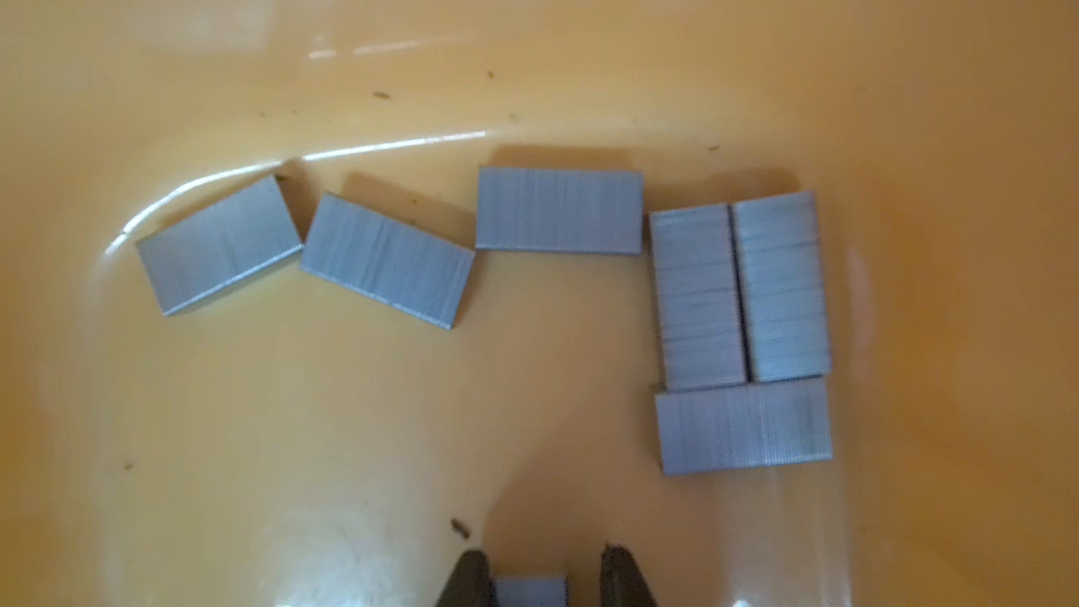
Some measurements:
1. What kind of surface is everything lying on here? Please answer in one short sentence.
Everything is lying on a glossy yellow-orange surface that looks like the inside of a shallow tray or bin.
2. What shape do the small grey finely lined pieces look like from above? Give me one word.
Rectangle
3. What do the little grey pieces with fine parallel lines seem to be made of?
Metal, probably thin wires
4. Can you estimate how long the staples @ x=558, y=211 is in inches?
around 1.0 inches
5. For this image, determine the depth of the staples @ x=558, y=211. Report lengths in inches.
around 3.6 inches
